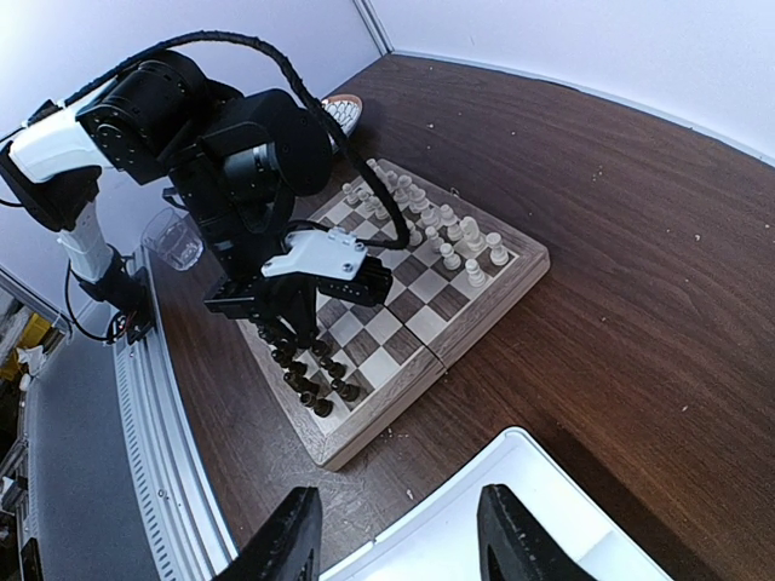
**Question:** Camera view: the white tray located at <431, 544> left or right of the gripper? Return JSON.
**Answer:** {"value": "right"}

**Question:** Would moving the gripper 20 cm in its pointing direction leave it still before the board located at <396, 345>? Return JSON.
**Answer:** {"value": true}

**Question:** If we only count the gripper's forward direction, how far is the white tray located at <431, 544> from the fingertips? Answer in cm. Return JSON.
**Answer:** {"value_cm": 11}

